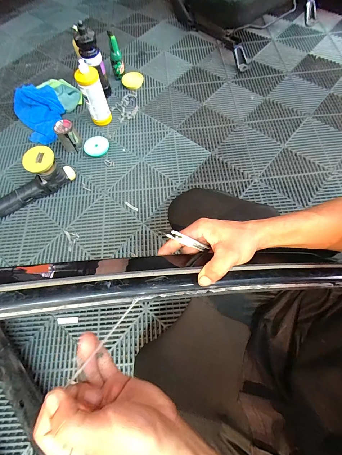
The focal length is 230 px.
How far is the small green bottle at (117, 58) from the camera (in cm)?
103.0
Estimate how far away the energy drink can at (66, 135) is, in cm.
89.4
